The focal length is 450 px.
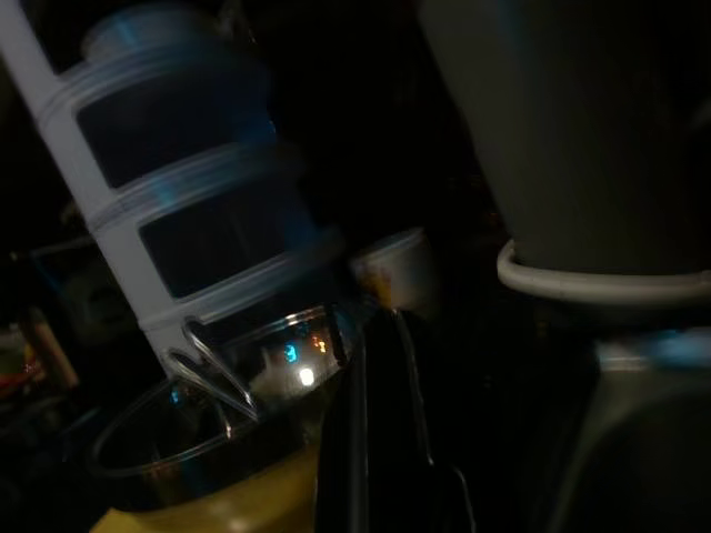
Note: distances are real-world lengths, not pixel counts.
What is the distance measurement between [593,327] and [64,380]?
0.742m

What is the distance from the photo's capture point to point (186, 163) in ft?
1.244

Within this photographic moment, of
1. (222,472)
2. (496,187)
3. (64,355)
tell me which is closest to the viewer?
(222,472)

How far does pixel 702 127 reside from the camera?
10.93 inches

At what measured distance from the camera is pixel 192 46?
397 mm

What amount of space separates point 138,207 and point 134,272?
6.3 centimetres

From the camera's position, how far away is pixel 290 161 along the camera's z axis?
438 mm

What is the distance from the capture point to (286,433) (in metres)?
0.191

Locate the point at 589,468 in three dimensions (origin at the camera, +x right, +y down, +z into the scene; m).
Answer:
(0.119, 0.111, 0.221)

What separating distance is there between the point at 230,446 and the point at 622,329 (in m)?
0.239

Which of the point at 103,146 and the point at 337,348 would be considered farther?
the point at 103,146

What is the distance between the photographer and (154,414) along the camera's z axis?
26.7 cm

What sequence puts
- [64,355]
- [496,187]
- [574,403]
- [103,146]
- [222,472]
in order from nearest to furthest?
[222,472], [574,403], [496,187], [103,146], [64,355]

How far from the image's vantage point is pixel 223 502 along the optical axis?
18.7cm

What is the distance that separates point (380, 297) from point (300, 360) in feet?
0.565

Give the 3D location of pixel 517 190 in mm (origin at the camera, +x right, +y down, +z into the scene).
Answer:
(106, -41, 293)

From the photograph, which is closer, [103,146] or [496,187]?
[496,187]

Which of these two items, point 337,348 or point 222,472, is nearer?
point 222,472

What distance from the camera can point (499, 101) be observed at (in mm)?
271

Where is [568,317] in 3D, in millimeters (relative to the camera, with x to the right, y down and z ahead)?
(143, 44, 297)

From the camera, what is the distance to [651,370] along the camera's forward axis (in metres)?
0.251

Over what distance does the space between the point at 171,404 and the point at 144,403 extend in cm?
1.6

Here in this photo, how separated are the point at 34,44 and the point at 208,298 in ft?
0.858
